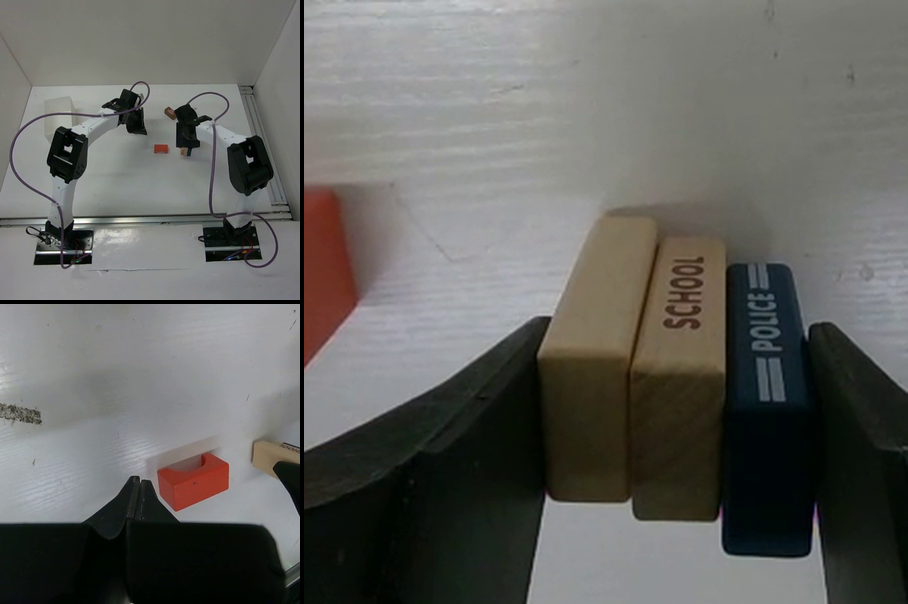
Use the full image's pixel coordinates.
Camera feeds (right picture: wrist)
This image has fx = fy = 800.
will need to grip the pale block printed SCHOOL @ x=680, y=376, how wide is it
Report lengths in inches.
roughly 0.6 in

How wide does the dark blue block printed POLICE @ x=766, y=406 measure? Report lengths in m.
roughly 0.014 m

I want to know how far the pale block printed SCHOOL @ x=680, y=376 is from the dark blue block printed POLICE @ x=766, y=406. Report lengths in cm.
roughly 1.4 cm

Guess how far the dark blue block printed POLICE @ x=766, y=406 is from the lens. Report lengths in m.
roughly 0.121 m

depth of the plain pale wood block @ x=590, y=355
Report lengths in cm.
roughly 12.1 cm

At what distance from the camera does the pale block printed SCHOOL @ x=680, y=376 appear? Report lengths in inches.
roughly 4.8 in

